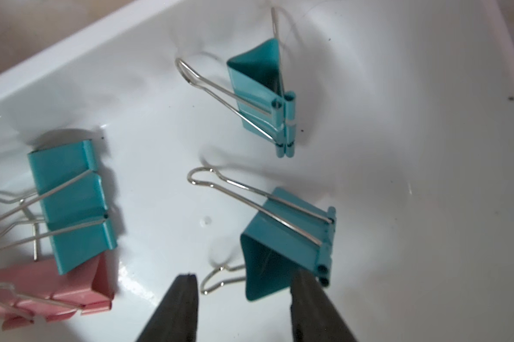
Input: In the horizontal range covered by the teal binder clip near (288, 233) and the pink clip near (28, 287), is the pink clip near (28, 287) at the right or left end?
Output: Left.
Input: Passing an item from the spot of the teal binder clip near (288, 233) to the spot of the pink clip near (28, 287), which image direction does it move: left or right?
Output: Left.
Input: Suppose a haze effect is added that grows stronger toward the top of the picture; which of the teal binder clip near (288, 233) or the pink clip near (28, 287) looks hazier?
Output: The teal binder clip.
